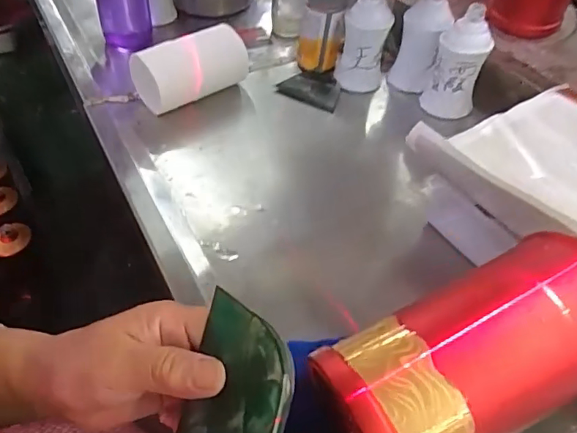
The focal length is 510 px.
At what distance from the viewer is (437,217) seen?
507 millimetres

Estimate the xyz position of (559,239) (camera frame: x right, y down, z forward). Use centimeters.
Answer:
(15.4, 1.4, 31.5)

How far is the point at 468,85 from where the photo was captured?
0.63 metres

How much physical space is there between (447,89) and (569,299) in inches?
15.55

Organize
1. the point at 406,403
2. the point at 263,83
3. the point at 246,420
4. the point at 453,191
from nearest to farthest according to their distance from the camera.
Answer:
the point at 246,420
the point at 406,403
the point at 453,191
the point at 263,83

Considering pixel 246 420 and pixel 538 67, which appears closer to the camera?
pixel 246 420

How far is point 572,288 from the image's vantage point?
287 mm

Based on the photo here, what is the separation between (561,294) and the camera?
0.937 ft

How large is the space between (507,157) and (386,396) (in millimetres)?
319

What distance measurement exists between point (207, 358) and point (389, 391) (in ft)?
0.31

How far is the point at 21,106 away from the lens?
69.80 inches

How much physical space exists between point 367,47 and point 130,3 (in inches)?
12.53

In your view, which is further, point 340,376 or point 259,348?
point 340,376

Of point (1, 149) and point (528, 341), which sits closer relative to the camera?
point (528, 341)

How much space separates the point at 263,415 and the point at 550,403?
6.53 inches

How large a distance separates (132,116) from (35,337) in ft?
1.20

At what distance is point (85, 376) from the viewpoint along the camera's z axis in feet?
0.81

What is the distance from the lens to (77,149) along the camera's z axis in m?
1.78

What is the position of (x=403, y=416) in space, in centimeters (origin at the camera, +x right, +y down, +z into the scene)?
(5.6, 10.0, 25.8)

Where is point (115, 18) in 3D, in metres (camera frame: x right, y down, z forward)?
(-0.240, -0.272, 0.698)

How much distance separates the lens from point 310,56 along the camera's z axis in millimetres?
688

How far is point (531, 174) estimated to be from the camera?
49.9 cm

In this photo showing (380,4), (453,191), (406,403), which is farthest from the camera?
(380,4)
